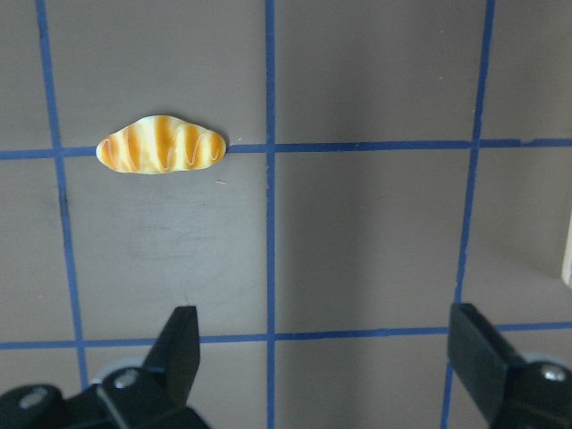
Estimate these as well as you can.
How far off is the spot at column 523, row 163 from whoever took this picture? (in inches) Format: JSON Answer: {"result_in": 19.5}
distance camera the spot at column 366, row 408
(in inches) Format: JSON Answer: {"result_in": 22.2}
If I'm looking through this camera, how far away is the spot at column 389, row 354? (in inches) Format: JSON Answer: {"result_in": 21.5}
